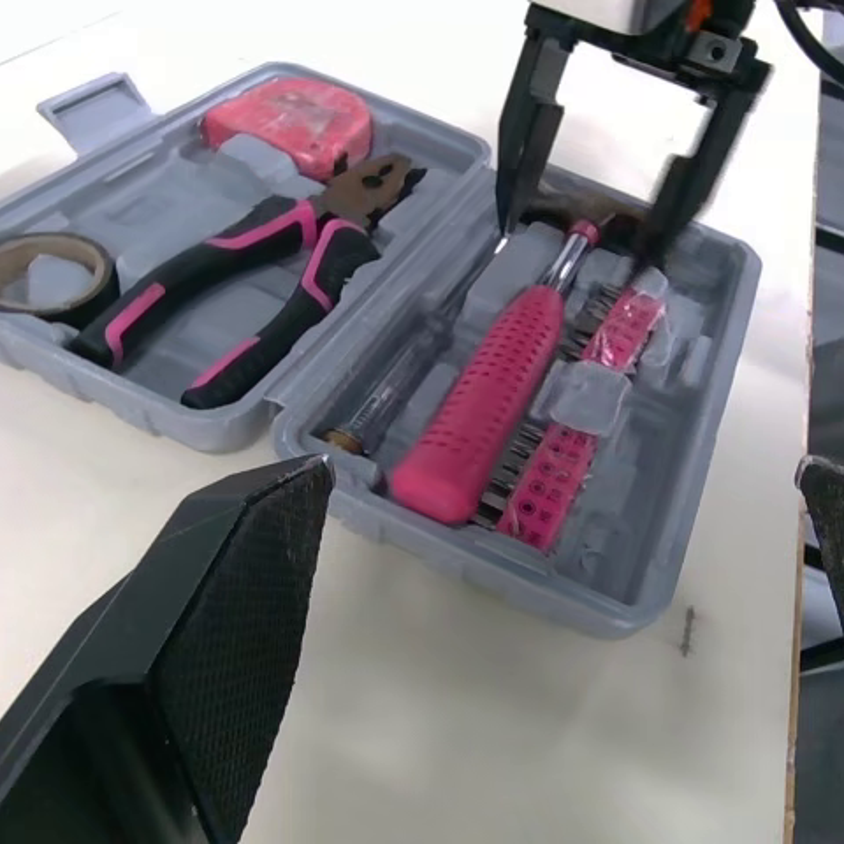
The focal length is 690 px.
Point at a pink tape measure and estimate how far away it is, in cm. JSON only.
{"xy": [292, 115], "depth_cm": 29.6}
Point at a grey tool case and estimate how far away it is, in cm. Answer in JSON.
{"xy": [466, 558], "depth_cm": 17.9}
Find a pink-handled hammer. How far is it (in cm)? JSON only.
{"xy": [484, 377], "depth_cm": 22.4}
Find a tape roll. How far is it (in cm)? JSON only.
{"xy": [37, 275], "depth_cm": 22.3}
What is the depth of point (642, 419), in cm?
23.4
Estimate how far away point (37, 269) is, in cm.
22.5
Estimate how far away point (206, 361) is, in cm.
21.7
